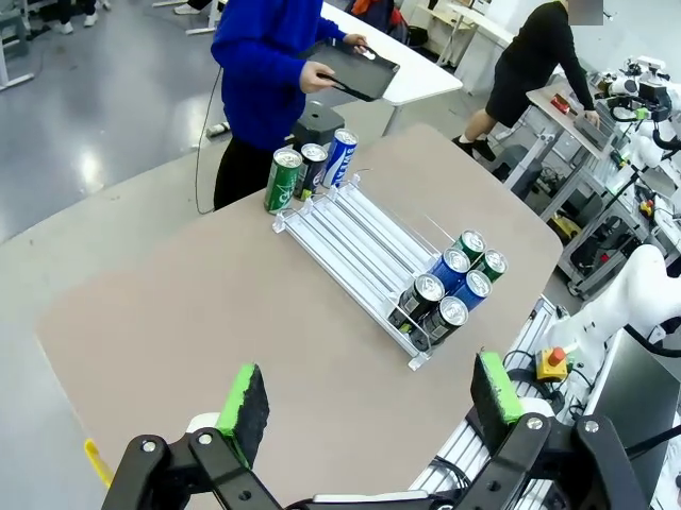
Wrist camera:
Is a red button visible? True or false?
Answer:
true
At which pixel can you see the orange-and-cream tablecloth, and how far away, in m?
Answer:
no orange-and-cream tablecloth in this image
